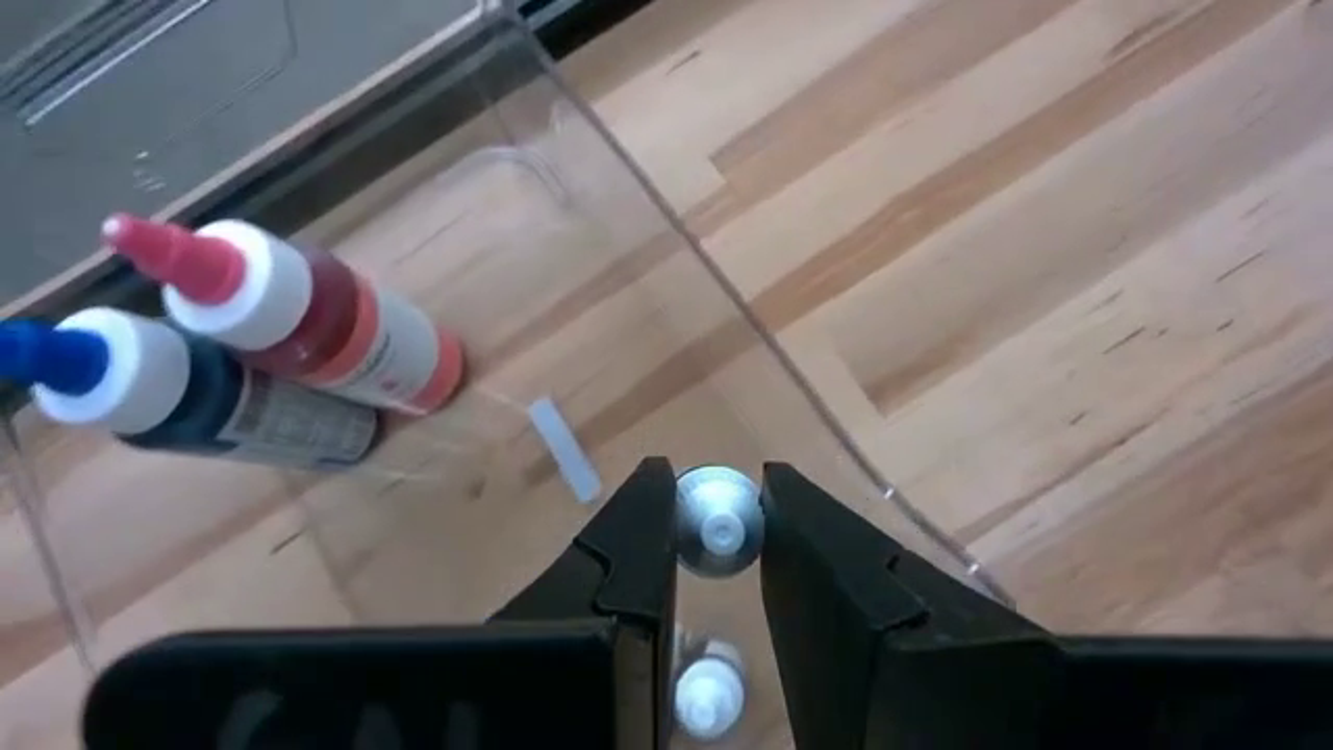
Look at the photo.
The bottle seen at (321, 330) — how long is it?
[1] 19.7 centimeters [2] 10.6 centimeters
[2]
Could you tell me whether the bottle seen at (321, 330) would fit into a gap 6.1 centimeters wide?
[1] No [2] Yes
[2]
